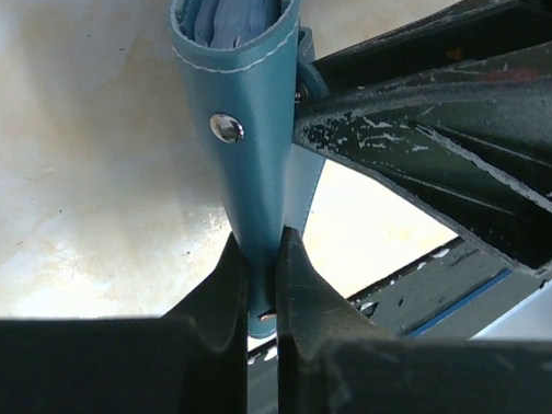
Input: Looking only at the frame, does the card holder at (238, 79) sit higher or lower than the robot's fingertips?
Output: higher
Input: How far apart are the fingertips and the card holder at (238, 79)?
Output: 8 centimetres
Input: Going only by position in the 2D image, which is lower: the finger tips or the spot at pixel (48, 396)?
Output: the spot at pixel (48, 396)
